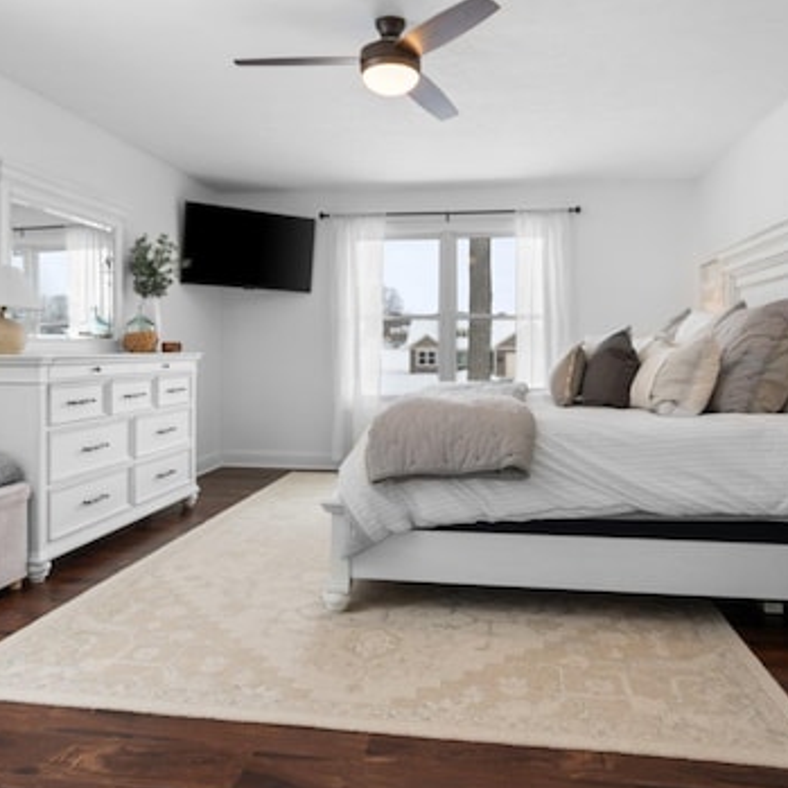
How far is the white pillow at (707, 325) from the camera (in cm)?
366.1
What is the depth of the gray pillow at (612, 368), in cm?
333.0
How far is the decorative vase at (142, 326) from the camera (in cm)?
430.9
